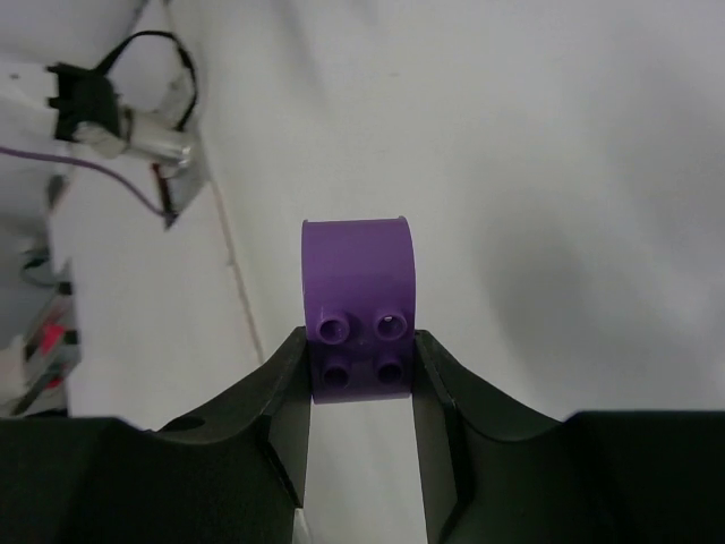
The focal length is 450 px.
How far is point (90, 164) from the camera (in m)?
0.853
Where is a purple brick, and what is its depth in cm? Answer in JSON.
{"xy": [358, 265], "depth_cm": 12.5}
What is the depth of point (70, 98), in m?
0.502
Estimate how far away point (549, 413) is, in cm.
29.8
